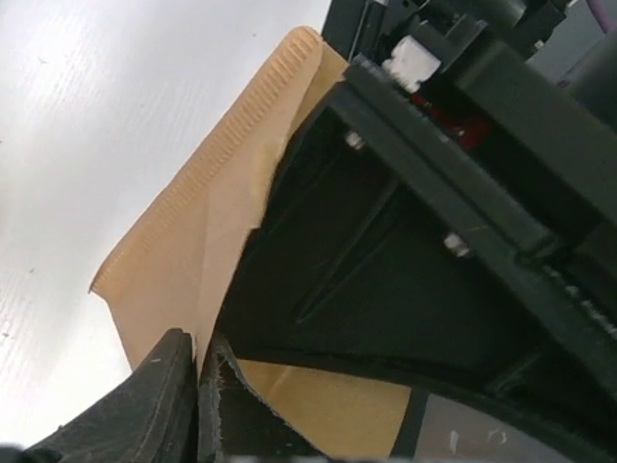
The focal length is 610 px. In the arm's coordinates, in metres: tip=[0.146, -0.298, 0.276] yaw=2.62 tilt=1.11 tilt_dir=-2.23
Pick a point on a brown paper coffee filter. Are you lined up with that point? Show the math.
Brown paper coffee filter: at (164, 277)
Where the gripper would land if lowered straight down: (111, 377)
Gap right in the image ≈ -0.007 m (as if seen from straight overhead; perspective puts the point's pixel right of the landing spot)
Gap up in the image ≈ 0.018 m
Image right, in the arm's axes = (cos(yaw), sin(yaw)) = (cos(2.62), sin(2.62)) = (-0.867, 0.498)
Image up, in the arm's axes = (-sin(yaw), cos(yaw)) = (-0.498, -0.867)
Move = gap right × image right + gap up × image up = -0.007 × (-0.867, 0.498) + 0.018 × (-0.498, -0.867) = (-0.003, -0.019) m
Target = tip + move = (0.146, -0.298) + (-0.003, -0.019) = (0.143, -0.317) m
Distance to move = √((-0.003)² + (-0.019)²) = 0.019 m
Lined up (within 0.02 m)? 0.019 < 0.02, so yes
